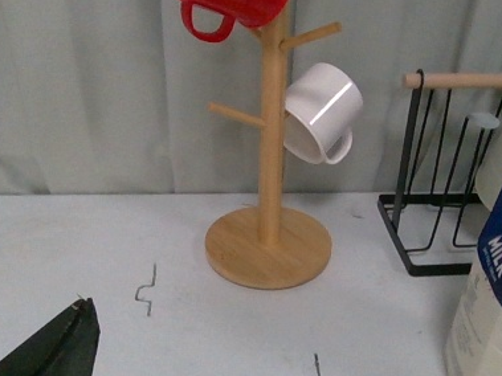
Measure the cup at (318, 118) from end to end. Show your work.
Physical size ≈ 9.0 cm
Endpoints: (307, 160), (333, 67)
Size in pixels = √((333 − 307)² + (160 − 67)²) = 97 px
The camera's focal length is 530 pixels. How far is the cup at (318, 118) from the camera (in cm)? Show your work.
Depth = focal length × physical size ÷ size in pixels = 530 × 9.0 ÷ 97 = 49.2 cm
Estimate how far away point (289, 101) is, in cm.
47.0
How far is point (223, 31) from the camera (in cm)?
40.0
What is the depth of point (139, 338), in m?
0.437
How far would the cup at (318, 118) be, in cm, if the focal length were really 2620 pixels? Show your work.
Depth = focal length × physical size ÷ size in pixels = 2620 × 9.0 ÷ 97 = 243.1 cm
